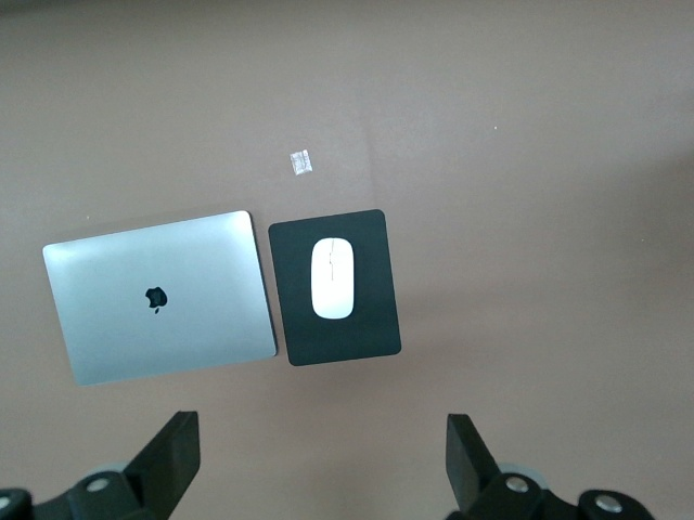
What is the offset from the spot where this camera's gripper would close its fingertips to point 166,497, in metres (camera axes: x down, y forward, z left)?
(0.008, -0.039, 0.045)

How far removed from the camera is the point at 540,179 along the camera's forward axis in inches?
22.16

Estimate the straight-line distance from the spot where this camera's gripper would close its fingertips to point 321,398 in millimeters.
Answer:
470

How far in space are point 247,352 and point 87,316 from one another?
0.239 meters

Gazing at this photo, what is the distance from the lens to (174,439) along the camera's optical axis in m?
0.131

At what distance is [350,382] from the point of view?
2.000 feet

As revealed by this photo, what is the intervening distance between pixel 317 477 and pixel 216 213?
16.44 inches

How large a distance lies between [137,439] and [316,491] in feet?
0.929

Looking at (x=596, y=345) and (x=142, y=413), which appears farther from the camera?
(x=142, y=413)

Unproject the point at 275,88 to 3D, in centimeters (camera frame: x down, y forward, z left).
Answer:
(-23.7, 56.1, 10.0)

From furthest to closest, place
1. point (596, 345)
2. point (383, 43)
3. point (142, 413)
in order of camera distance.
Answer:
point (142, 413) > point (596, 345) > point (383, 43)

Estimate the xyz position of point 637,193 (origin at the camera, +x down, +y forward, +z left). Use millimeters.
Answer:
(-96, 560, -385)

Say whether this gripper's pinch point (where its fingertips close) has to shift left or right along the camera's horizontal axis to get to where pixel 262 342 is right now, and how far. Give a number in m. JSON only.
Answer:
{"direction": "left", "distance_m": 0.114}

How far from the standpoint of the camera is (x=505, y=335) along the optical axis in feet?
1.942

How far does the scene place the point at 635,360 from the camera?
1.933ft

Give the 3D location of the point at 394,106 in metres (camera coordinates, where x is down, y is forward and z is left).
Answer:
(-0.211, 0.558, -0.058)

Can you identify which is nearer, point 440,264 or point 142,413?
point 440,264

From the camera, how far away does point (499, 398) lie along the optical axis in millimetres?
604

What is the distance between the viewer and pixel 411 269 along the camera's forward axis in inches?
23.04

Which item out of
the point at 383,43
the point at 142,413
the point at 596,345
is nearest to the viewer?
the point at 383,43

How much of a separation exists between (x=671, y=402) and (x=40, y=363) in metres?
0.925

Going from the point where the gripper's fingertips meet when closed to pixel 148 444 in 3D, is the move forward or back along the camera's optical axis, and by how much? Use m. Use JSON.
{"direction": "back", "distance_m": 0.038}

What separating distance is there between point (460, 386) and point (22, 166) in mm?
696

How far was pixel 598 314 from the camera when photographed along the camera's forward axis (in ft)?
1.914

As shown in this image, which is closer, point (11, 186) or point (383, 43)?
point (383, 43)

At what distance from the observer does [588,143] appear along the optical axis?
0.554m

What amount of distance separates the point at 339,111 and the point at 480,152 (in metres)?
0.197
